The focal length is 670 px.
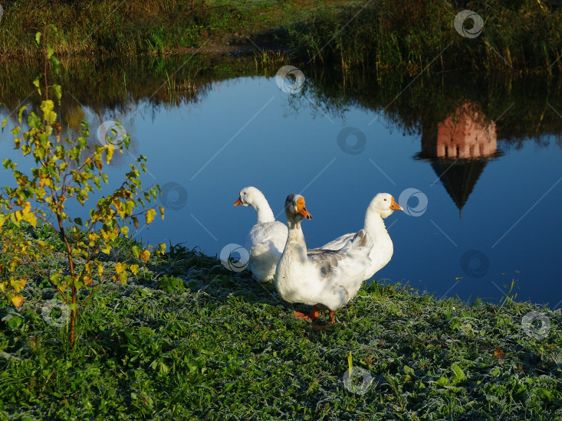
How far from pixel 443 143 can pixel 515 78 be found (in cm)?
514

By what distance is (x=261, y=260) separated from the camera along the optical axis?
6409 millimetres

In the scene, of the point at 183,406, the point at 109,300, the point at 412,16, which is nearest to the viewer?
the point at 183,406

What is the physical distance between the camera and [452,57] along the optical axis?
16877mm

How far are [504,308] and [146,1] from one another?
21617 millimetres

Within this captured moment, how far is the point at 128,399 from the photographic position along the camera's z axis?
4.26 metres

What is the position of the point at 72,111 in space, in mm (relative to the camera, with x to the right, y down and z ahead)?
(-4953, -2358, 15972)

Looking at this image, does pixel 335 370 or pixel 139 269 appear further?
pixel 139 269

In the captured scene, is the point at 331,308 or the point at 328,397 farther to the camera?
the point at 331,308

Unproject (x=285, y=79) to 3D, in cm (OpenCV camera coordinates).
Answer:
(13, -357, 1839)

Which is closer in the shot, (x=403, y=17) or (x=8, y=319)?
(x=8, y=319)

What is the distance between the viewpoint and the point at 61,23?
2288cm

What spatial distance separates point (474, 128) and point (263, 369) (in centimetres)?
893

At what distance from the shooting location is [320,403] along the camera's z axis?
4.38 metres

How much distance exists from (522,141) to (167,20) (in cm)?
1588

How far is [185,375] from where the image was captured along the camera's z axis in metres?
4.49

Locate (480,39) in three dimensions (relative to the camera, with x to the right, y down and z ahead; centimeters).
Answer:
(487, -419, 1649)

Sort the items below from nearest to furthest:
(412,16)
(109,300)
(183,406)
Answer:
1. (183,406)
2. (109,300)
3. (412,16)

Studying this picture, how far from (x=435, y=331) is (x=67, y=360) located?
111 inches

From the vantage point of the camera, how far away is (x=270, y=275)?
659cm

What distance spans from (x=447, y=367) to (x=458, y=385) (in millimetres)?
262

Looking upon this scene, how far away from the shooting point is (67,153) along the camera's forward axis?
401 cm

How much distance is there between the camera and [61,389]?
424 centimetres
